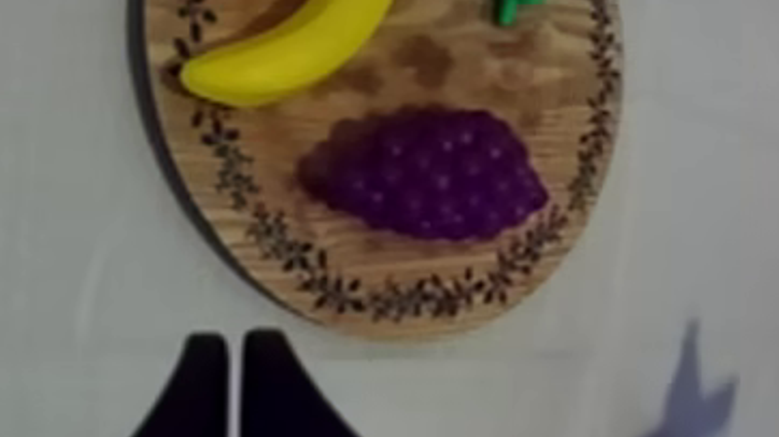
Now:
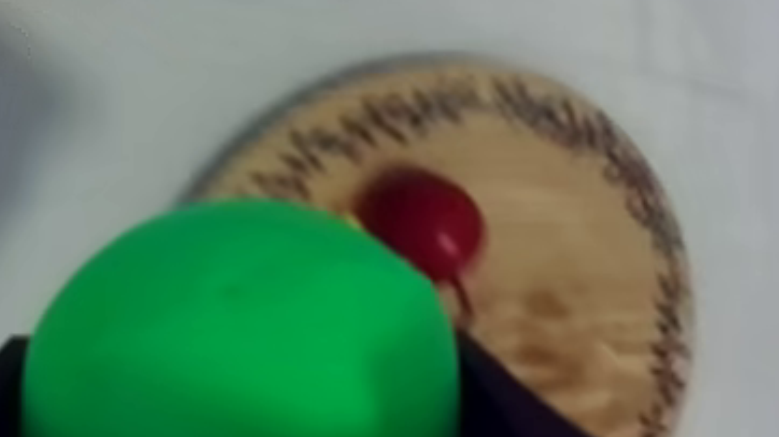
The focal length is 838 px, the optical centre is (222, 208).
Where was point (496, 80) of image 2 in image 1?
out of view
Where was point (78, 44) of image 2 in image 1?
out of view
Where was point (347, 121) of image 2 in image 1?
out of view
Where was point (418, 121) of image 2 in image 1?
out of view
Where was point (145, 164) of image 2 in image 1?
out of view
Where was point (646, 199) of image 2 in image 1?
out of view
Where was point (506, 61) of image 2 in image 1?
out of view
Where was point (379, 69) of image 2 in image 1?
out of view
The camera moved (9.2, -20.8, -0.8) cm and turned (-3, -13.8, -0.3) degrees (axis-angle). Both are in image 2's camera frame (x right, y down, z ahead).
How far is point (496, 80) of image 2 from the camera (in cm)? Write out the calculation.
Match in image 1: out of view, so can't triangulate
Estimated depth ≈ 39.3 cm
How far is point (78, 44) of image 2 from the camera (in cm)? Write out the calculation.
Match in image 1: out of view, so can't triangulate
Estimated depth ≈ 36.4 cm
